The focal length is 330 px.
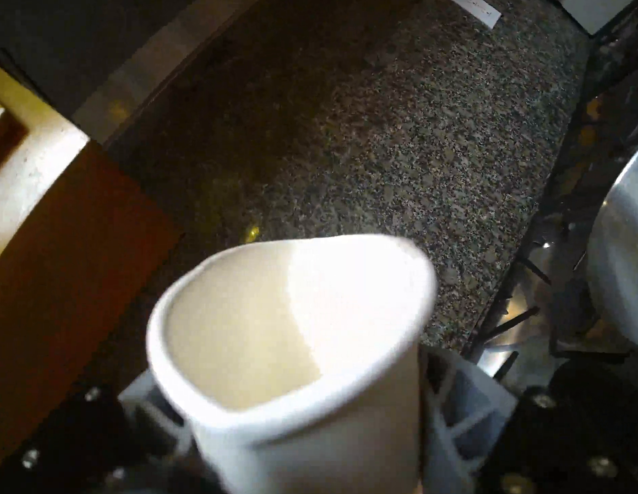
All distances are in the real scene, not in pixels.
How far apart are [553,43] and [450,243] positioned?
2.004 feet

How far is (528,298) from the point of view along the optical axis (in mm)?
412

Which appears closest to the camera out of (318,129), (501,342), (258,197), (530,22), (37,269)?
(37,269)

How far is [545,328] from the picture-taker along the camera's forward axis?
354mm

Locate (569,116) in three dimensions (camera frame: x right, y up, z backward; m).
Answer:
(0.548, 0.287, -0.646)

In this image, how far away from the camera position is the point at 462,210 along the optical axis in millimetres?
555

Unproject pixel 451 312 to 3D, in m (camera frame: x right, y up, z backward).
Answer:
(0.214, -0.105, -0.520)

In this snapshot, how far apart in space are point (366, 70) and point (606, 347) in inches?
21.31

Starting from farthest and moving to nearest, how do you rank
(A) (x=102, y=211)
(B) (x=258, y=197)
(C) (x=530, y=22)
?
(C) (x=530, y=22) > (B) (x=258, y=197) > (A) (x=102, y=211)

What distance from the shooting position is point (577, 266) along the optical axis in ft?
1.174

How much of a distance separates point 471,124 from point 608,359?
472mm

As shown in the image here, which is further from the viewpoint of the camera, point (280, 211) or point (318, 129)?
point (318, 129)

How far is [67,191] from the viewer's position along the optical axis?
0.219 m

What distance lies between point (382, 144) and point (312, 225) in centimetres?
18.7

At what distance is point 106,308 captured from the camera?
393mm

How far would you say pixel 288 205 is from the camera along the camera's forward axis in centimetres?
50.6

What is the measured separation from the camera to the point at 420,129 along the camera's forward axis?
0.568m

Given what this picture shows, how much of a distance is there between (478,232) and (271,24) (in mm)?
515

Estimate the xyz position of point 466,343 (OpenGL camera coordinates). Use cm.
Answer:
(22.7, -14.8, -49.2)

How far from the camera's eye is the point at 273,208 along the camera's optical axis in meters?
0.501

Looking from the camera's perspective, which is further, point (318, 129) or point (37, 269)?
point (318, 129)

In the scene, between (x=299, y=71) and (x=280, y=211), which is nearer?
(x=280, y=211)

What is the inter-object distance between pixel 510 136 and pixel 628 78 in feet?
0.767
